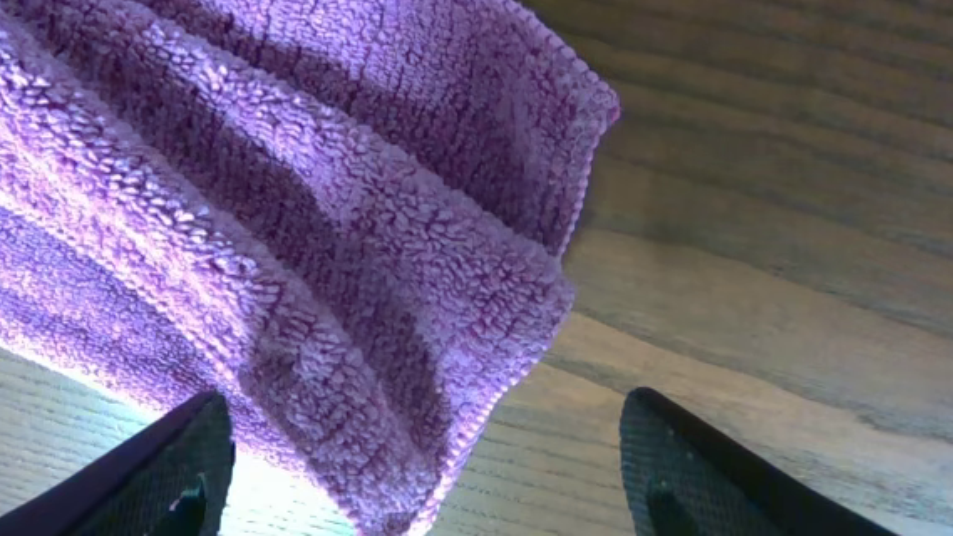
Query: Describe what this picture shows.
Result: A rumpled purple terry towel lies on a brown wooden surface, with two black gripper fingers reaching in from the bottom edge.
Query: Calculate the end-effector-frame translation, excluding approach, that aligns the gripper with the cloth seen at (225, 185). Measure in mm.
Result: left 39; up 35
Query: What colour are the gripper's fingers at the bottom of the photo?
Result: The gripper's fingers are black.
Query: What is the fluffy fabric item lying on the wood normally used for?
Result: Drying or wiping things
